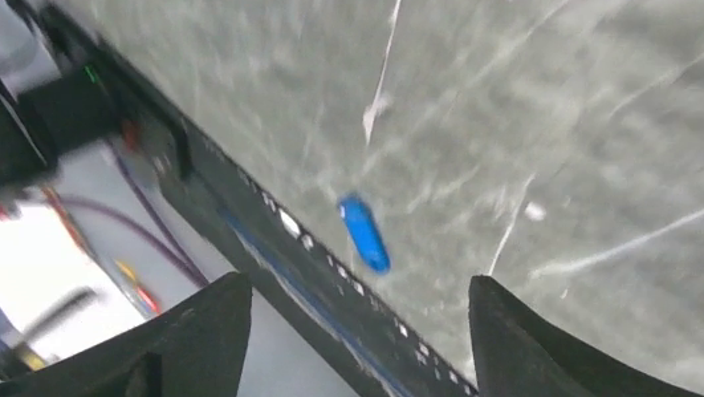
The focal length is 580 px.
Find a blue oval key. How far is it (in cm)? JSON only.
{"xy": [354, 210], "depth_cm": 30.8}
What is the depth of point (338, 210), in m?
0.325
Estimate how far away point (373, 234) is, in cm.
30.8
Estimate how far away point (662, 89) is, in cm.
16.4
